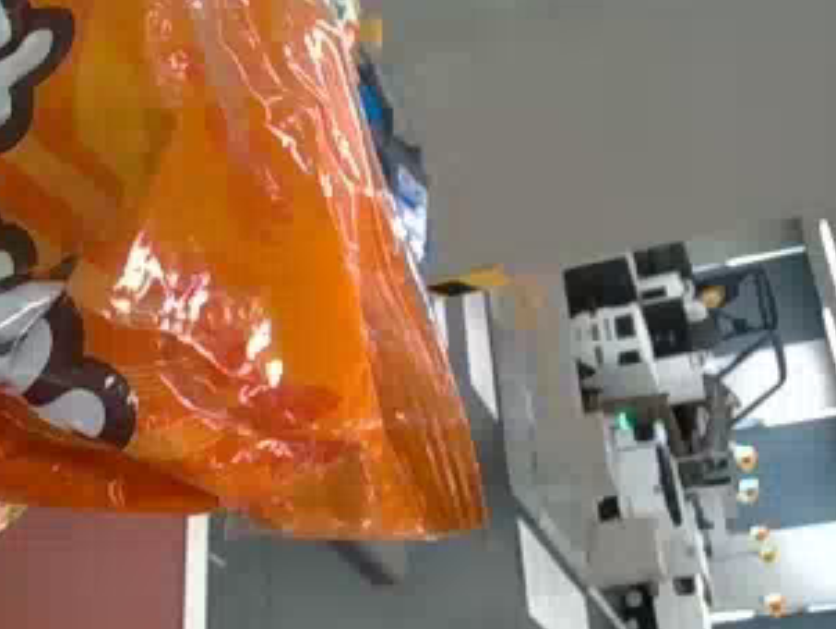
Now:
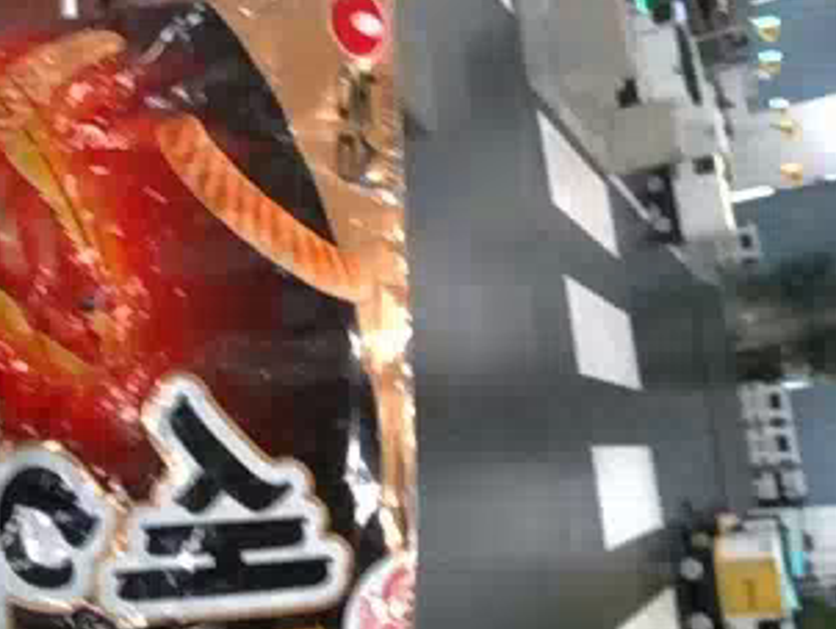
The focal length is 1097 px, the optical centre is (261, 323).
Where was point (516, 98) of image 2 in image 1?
[497, 502]
